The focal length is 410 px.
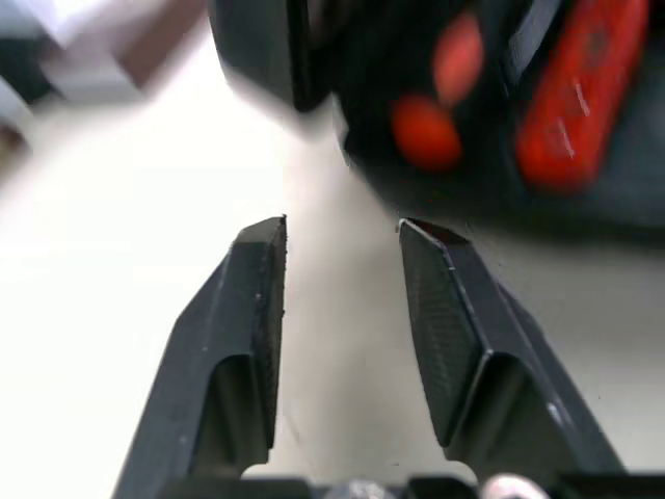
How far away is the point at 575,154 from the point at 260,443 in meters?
0.10

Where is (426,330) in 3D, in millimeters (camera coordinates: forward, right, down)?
(79, 18, 16)

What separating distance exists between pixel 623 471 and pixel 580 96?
0.300ft

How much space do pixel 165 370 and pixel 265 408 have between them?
0.02m

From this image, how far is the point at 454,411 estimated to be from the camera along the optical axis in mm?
65

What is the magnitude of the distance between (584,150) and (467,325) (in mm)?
69

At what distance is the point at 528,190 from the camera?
4.30 inches

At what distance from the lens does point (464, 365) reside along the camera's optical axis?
6.1 centimetres

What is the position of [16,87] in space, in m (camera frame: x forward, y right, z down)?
(0.358, -0.282, -0.144)

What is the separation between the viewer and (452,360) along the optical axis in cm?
6.6

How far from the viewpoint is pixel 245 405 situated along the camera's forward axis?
63mm

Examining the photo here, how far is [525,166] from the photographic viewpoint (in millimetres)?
109

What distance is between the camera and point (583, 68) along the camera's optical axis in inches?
4.30

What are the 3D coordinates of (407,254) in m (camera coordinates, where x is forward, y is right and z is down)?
(0.098, 0.018, 0.001)

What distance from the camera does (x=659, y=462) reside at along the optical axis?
77 millimetres

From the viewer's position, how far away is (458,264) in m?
0.07

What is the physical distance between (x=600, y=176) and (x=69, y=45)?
0.43 metres
